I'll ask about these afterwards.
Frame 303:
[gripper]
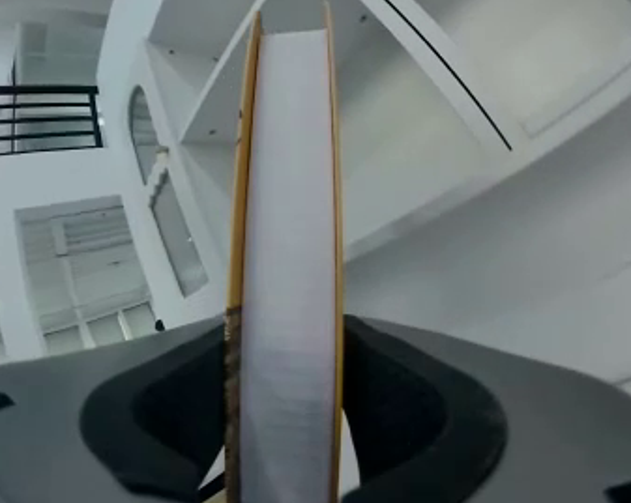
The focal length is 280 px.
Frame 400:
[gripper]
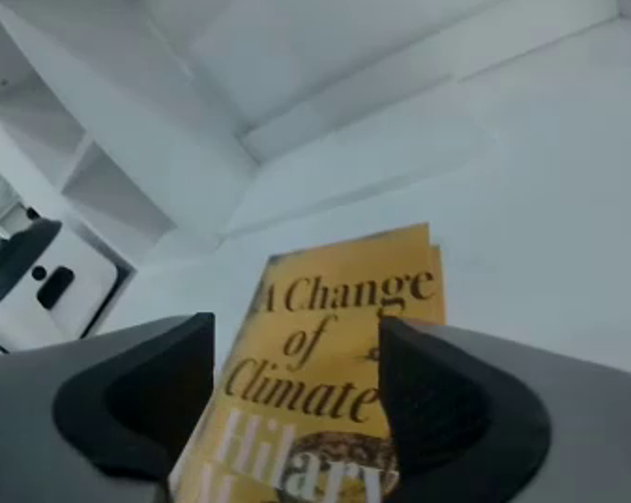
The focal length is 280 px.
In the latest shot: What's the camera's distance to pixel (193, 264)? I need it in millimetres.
453 millimeters
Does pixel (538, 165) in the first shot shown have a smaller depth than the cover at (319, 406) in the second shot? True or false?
false
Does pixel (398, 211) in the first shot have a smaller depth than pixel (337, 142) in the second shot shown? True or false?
false
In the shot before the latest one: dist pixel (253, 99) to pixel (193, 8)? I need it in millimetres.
621 millimeters
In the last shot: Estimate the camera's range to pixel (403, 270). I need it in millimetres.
192 millimeters
